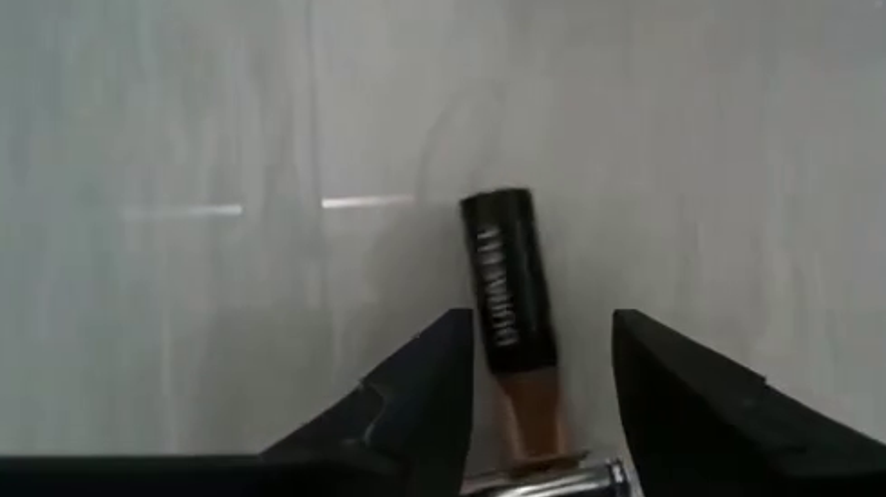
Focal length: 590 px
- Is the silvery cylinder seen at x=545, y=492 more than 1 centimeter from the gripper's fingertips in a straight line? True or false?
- true
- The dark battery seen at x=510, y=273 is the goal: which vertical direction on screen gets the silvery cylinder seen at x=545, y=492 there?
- up
